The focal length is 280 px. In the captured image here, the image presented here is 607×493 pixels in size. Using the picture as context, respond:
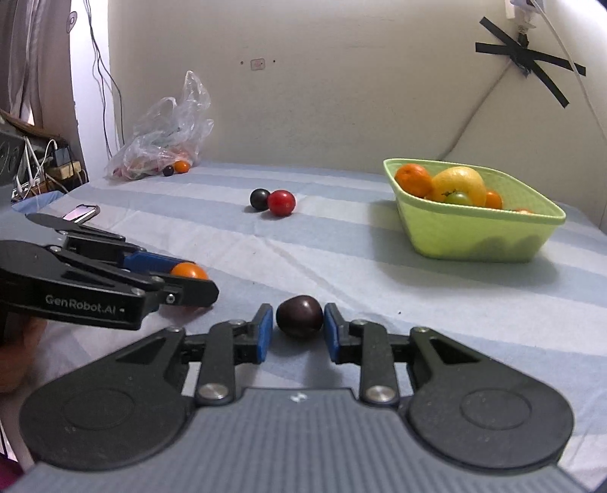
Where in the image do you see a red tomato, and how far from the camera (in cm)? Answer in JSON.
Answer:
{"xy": [281, 203], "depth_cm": 29.5}

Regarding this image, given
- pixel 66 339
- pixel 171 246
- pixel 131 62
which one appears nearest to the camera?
pixel 66 339

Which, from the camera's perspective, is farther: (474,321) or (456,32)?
(456,32)

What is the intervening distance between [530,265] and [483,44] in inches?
14.64

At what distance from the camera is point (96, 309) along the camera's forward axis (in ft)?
0.32

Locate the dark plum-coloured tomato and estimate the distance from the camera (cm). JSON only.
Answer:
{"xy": [299, 316], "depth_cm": 13.3}

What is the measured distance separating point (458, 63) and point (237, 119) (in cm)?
45.3

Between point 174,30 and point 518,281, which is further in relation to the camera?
point 174,30

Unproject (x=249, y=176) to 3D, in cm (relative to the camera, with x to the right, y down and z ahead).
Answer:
(-8.3, -11.9, 47.9)

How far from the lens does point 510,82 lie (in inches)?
12.02

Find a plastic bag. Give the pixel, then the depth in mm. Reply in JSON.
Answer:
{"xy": [167, 140], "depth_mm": 541}

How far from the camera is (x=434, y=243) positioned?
20.4 cm

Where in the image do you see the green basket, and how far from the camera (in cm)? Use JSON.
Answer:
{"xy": [474, 237], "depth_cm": 18.7}

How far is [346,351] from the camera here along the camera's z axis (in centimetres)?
9.7

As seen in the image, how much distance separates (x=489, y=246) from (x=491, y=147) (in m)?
0.30

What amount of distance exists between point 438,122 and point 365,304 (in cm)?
38.5

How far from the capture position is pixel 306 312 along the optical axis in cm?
13.4

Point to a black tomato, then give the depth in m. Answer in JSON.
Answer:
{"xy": [259, 198], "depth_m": 0.317}

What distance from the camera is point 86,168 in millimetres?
679

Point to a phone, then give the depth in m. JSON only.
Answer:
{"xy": [81, 212], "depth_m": 0.360}

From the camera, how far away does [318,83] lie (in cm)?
45.9

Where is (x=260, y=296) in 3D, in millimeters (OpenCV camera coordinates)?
(-25, 36, 191)

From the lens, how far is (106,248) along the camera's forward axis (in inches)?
6.50
